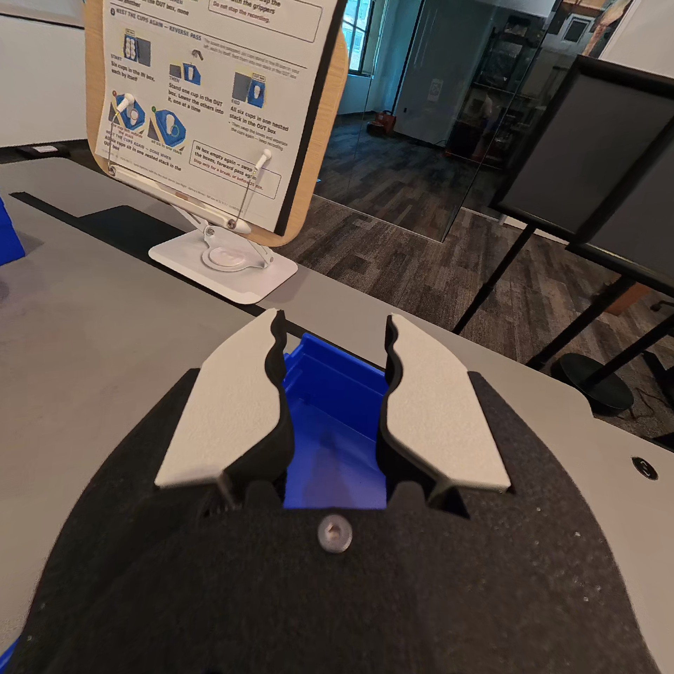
Along the optical axis, pixel [525, 102] is offset behind pixel [365, 230] by 190.1 cm.
Along the optical axis, pixel [608, 409] is offset behind pixel [202, 150] by 109.2 cm.
Along the optical axis, pixel [588, 129] is offset behind pixel [389, 656] by 57.6 cm.
From the viewpoint of this photo, pixel [225, 402] is 7.8 cm away.
distance from pixel [365, 230] to pixel [225, 402] is roughly 257.8 cm
The distance of pixel [389, 656] from pixel [202, 150] is about 44.4 cm.
